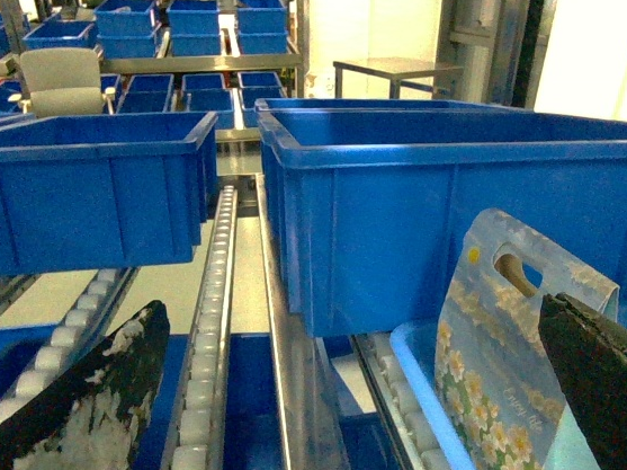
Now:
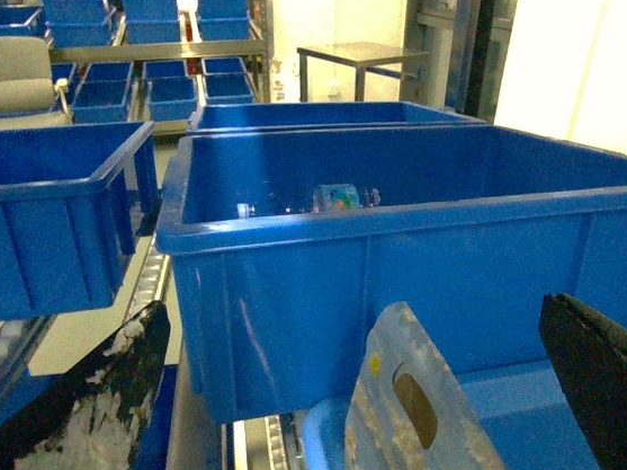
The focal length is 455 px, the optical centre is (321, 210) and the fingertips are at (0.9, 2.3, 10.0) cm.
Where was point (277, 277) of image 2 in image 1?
[379, 196]
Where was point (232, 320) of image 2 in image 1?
[337, 233]
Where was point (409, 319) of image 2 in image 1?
[504, 216]
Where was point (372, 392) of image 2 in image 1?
[471, 278]
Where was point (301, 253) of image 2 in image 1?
[399, 176]
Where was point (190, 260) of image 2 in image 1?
[308, 176]
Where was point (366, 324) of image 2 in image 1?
[449, 249]
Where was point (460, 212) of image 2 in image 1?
[535, 149]
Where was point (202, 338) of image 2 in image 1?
[310, 249]
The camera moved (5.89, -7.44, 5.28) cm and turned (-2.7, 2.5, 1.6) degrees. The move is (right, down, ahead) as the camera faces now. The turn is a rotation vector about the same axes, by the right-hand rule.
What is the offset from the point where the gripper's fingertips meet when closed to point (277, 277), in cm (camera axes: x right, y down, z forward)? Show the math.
In image 1: (379, 196)
Lens distortion: small
With the camera's turn undone = (379, 196) rotated by (2.7, -2.5, -1.6) degrees = (358, 173)
Disparity in y = 173 − 277 = -104 px
Pixels from centre = 173 − 210 = -37 px
Depth = (focal length × move down − pixels from centre × move ahead) / disparity = (455 × (-7.44) − (-37) × 5.28) / (-104) = (-3385.2 − (-195.36)) / (-104) = -3189.84 / (-104) = 30.7 cm
Right of the camera = (x − centre x) × depth / focal length = (277 − 321) × 30.7 / 455 = -3.0 cm
Down from the camera = (y − centre y) × depth / focal length = (277 − 210) × 30.7 / 455 = 4.5 cm
Offset = (right, down, depth) − fingertips = (-3.0, 4.5, 30.7) − (0.9, 2.3, 10.0) = (-3.9, 2.2, 20.7) cm
Between the fingers? no
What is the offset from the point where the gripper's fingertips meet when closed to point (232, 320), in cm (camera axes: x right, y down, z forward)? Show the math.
In image 1: (337, 233)
Lens distortion: small
With the camera's turn undone = (337, 233) rotated by (2.7, -2.5, -1.6) degrees = (317, 211)
Disparity in y = 211 − 320 = -109 px
Pixels from centre = 211 − 210 = 1 px
Depth = (focal length × move down − pixels from centre × move ahead) / disparity = (455 × (-7.44) − 1 × 5.28) / (-109) = (-3385.2 − 5.28) / (-109) = -3390.48 / (-109) = 31.1 cm
Right of the camera ≈ -6.2 cm
Down from the camera ≈ 7.7 cm
Offset = (right, down, depth) − fingertips = (-6.2, 7.7, 31.1) − (0.9, 2.3, 10.0) = (-7.1, 5.4, 21.1) cm
Between the fingers? no
